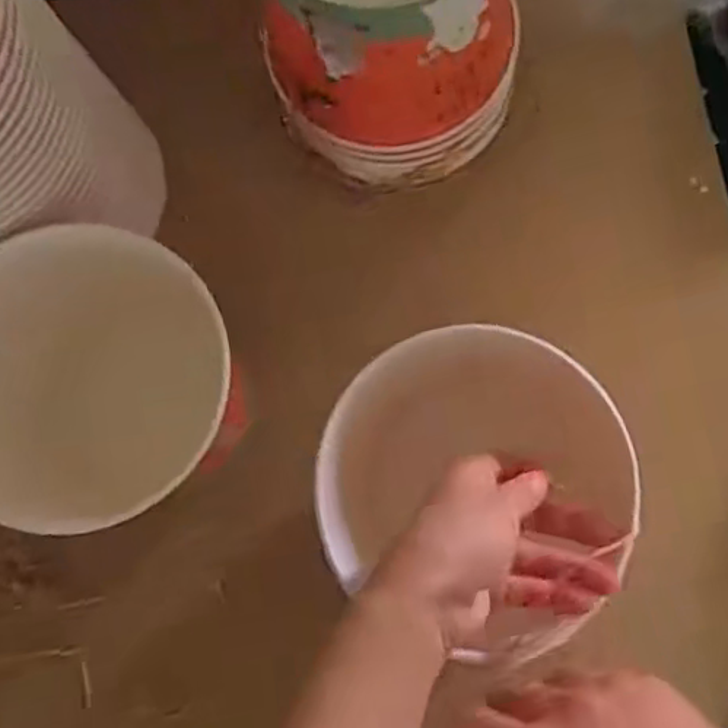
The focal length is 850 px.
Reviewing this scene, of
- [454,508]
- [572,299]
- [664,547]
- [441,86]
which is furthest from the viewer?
[572,299]

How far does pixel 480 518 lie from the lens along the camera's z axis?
0.39 metres

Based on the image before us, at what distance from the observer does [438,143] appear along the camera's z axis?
545mm

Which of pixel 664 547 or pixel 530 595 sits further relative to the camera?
pixel 664 547

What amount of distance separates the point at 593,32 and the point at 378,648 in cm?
46.6

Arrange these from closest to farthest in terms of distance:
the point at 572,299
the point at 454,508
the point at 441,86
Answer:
the point at 454,508
the point at 441,86
the point at 572,299

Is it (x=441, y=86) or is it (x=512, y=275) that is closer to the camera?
(x=441, y=86)

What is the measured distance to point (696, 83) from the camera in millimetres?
589

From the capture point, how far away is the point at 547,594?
40.7 cm

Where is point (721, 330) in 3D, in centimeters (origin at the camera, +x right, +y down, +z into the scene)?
(25.1, -2.3, 57.6)

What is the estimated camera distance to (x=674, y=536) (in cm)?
56.0

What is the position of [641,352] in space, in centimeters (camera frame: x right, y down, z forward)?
(19.9, -0.8, 59.5)

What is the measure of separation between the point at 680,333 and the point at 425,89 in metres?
0.25

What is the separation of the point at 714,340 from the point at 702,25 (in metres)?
0.23

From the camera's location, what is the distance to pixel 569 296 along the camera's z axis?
0.62 meters

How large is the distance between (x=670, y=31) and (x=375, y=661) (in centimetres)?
48.3

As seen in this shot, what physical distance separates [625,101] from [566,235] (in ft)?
0.35

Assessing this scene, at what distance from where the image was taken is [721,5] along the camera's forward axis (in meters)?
0.57

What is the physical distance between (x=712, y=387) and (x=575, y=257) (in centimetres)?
13.5

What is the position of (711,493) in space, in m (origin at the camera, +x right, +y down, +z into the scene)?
(0.235, 0.088, 0.560)

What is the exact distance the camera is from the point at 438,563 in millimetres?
366

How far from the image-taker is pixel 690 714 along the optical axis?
31.6cm

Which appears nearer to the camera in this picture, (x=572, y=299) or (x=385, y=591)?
(x=385, y=591)
